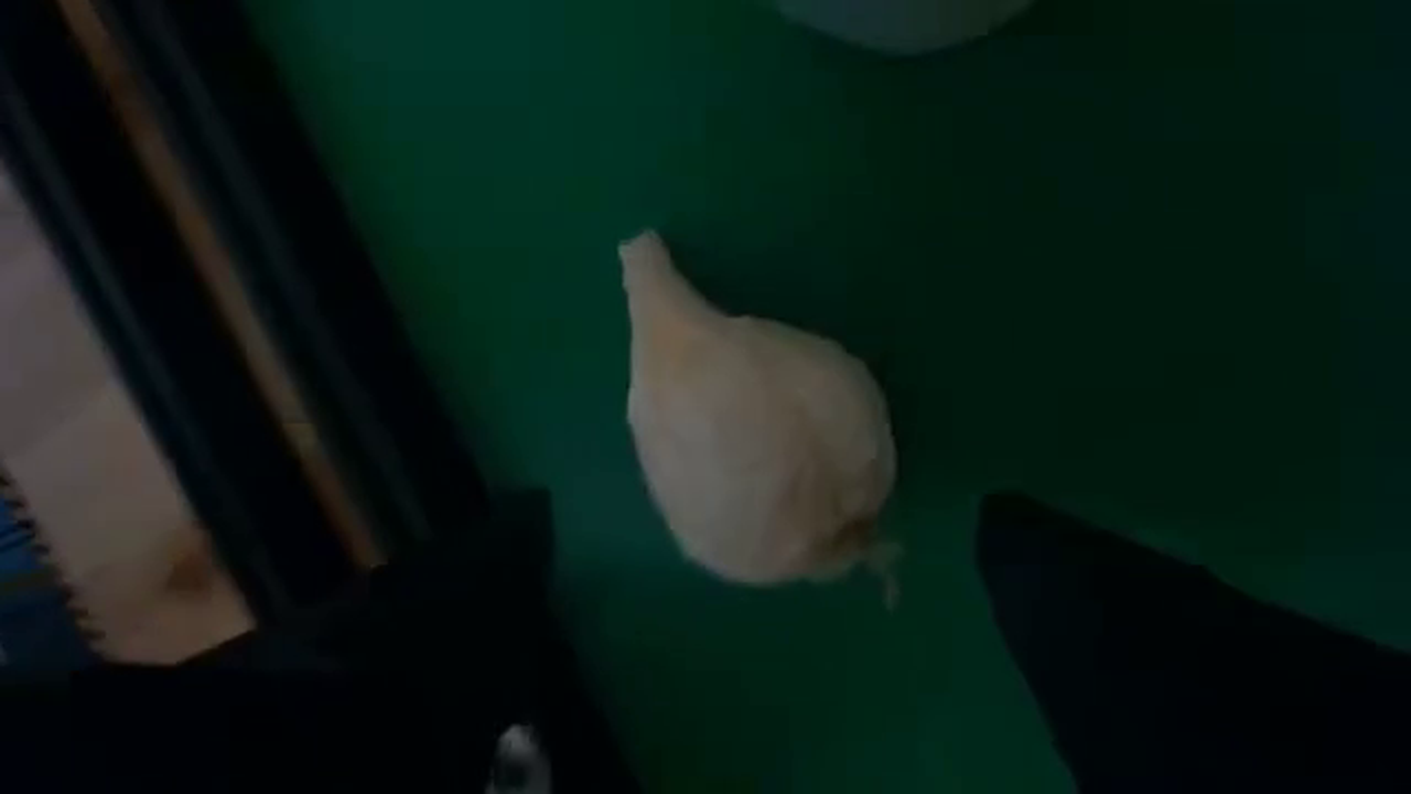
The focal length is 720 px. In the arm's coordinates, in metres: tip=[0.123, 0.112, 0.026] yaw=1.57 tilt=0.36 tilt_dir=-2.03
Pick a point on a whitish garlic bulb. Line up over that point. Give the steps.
Whitish garlic bulb: at (761, 442)
Where the gripper would land: (799, 495)
Error right in the picture ≈ -0.007 m
Error up in the picture ≈ 0.009 m
Picture right, in the arm's axes = (cos(yaw), sin(yaw)) = (cos(1.57), sin(1.57)) = (0.001, 1.000)
Picture up, in the arm's axes = (-sin(yaw), cos(yaw)) = (-1.000, 0.001)
Move = error right × picture right + error up × picture up = -0.007 × (0.001, 1.000) + 0.009 × (-1.000, 0.001) = (-0.009, -0.007) m
New position = tip + move = (0.123, 0.112) + (-0.009, -0.007) = (0.114, 0.105) m
Distance to move = √((-0.009)² + (-0.007)²) = 0.011 m
Lined up already (within 0.02 m)? 0.011 < 0.02, so yes
